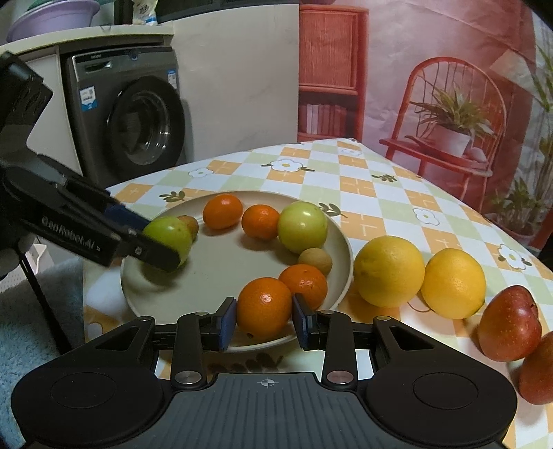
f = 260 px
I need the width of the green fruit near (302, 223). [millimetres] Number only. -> 42
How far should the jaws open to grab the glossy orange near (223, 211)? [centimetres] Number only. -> 4.2
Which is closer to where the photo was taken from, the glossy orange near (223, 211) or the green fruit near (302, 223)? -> green fruit
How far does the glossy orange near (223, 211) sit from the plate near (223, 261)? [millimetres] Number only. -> 52
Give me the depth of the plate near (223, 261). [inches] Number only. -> 9.1
